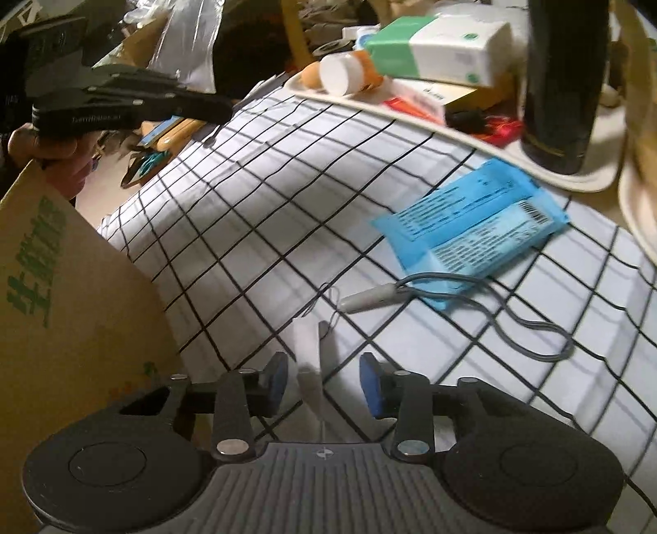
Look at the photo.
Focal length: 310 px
1. Quick one: depth of the surface at (x=228, y=187) (millimeters)? Reply in plain English.
I'd say 303 millimetres.
2. Quick one: depth of the surface at (x=140, y=113) (millimeters)? Reply in plain English.
I'd say 144 millimetres.
3. Quick one: depth of the surface at (x=86, y=379) (millimeters)? Reply in plain English.
I'd say 108 millimetres.
4. Quick one: depth of the surface at (x=389, y=47) (millimeters)? Reply in plain English.
I'd say 231 millimetres.
5. Quick one: depth of the surface at (x=572, y=270) (millimeters)? Reply in plain English.
I'd say 153 millimetres.
6. Quick one: depth of the surface at (x=406, y=195) (millimeters)? Reply in plain English.
I'd say 224 millimetres.
7. Is the surface at (x=385, y=252) more distant from the camera than 80 millimetres? Yes or no?
yes
8. How long would a straight line from the surface at (x=385, y=252) to the surface at (x=140, y=113) be (millimeters)? Reply in plain English.
Roughly 188 millimetres.
